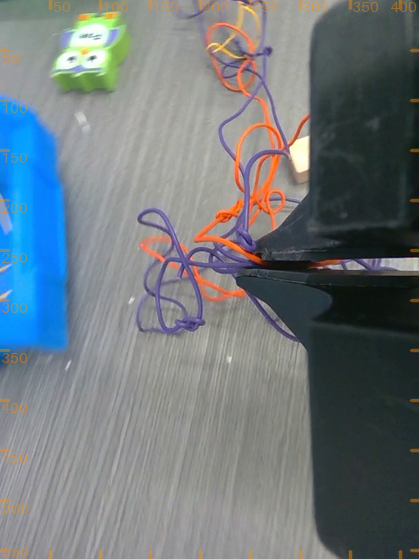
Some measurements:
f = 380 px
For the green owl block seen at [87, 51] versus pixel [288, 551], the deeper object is the green owl block seen at [87, 51].
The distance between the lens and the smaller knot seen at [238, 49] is 11.3 in.
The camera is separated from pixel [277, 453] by 8.0 in.
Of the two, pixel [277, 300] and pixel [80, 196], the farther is pixel [80, 196].
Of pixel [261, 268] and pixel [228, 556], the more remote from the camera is pixel [228, 556].
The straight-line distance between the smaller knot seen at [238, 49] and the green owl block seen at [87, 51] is 4.8 in.
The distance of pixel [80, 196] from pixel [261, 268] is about 7.8 in.
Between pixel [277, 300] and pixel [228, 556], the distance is 6.3 in.
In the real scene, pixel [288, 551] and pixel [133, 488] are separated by 3.4 in, point to point.
